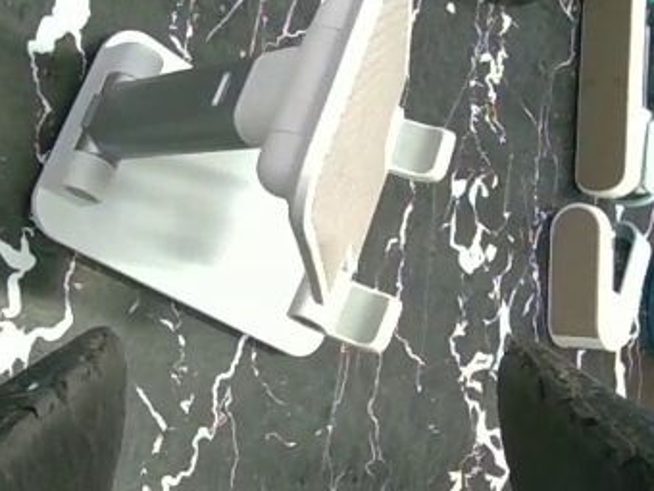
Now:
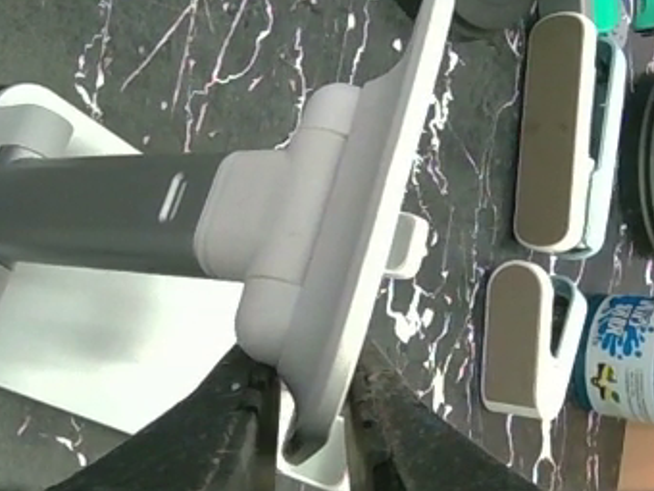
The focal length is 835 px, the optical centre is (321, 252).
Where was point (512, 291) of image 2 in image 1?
[572, 231]
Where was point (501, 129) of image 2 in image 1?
[558, 86]
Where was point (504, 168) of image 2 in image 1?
[563, 121]
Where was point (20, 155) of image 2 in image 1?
[121, 79]
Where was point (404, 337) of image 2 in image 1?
[468, 269]
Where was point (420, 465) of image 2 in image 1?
on the gripper
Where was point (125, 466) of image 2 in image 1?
on the gripper
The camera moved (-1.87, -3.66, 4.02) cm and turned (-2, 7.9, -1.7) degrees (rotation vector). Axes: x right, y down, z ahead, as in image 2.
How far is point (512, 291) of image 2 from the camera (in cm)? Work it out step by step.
Match in image 1: (572, 231)
Lens distortion: small
Without the rotation = (572, 231) rotated by (2, -7.9, 1.7) degrees = (452, 208)
Disparity in y = 208 − 291 = -83 px
Pixels from centre = 208 − 252 = -44 px
Depth = (focal length × move down − pixels from centre × move ahead) ÷ disparity = (835 × (-3.66) − (-44) × 4.02) ÷ (-83) = (-3056.1 − (-176.88)) ÷ (-83) = -2879.22 ÷ (-83) = 34.7 cm
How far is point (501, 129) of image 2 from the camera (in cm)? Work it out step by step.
Match in image 1: (558, 86)
Lens distortion: small
Without the rotation = (558, 86) rotated by (2, -7.9, 1.7) degrees = (444, 66)
Disparity in y = 66 − 129 = -63 px
Pixels from centre = 66 − 252 = -186 px
Depth = (focal length × move down − pixels from centre × move ahead) ÷ disparity = (835 × (-3.66) − (-186) × 4.02) ÷ (-63) = (-3056.1 − (-747.72)) ÷ (-63) = -2308.38 ÷ (-63) = 36.6 cm
